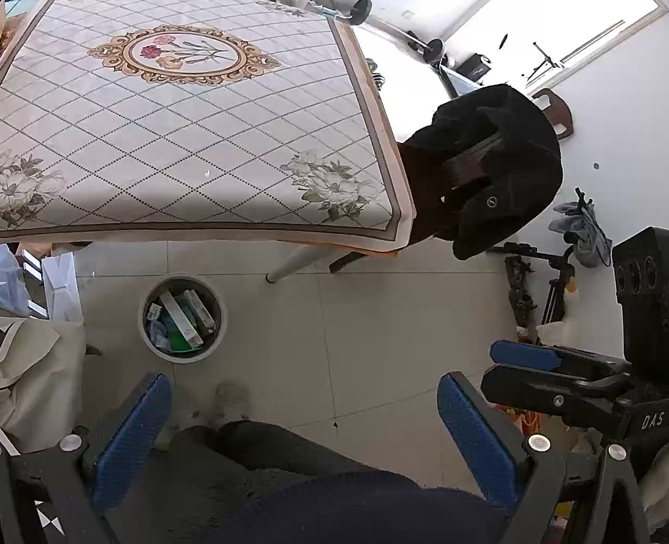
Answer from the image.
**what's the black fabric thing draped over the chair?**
it looks like a black jacket.

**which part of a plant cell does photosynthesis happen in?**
the chloroplast

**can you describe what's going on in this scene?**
it's an indoor room with a pale tiled floor, seen from above, with someone's legs at the bottom and black gripper arms with blue pads on both sides. a table with a decorative cover takes up the upper left, and there's a round bin on the floor near it. some dark clothing is draped over a chair on the right, with stands and other gear by the white wall.

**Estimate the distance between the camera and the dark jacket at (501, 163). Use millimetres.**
987 millimeters

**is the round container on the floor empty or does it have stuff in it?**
has stuff in it

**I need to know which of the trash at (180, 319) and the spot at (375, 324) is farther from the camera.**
the spot at (375, 324)

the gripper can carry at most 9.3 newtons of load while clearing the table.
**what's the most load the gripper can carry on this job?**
it can carry at most 9.3 newtons.

